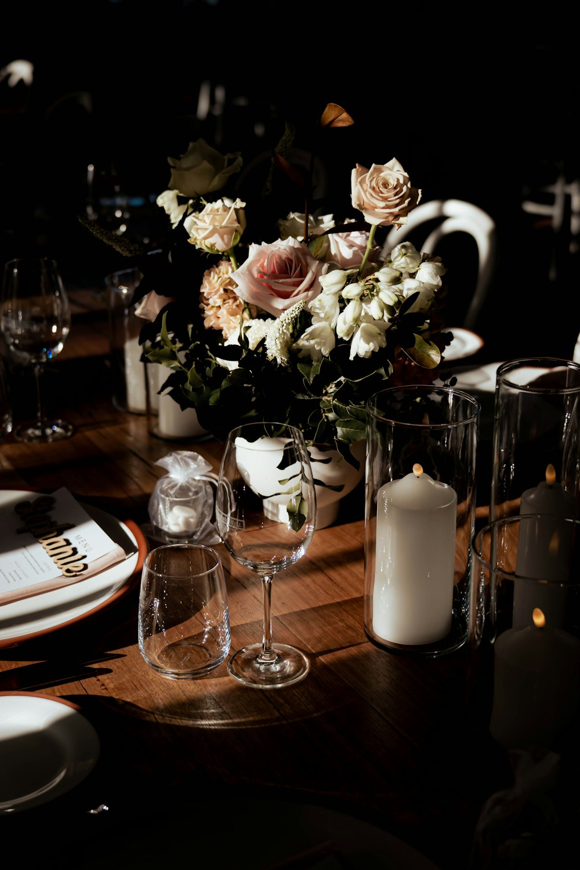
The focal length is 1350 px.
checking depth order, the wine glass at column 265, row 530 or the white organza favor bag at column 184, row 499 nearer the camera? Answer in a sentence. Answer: It looks like the wine glass is nearer.
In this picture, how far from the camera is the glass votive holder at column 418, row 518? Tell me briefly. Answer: 112.1 centimeters or so.
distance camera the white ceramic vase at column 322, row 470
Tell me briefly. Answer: Looks like 131.7 centimeters.
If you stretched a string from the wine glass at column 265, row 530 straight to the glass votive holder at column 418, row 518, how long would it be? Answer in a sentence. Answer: My estimate is 12.7 centimeters.
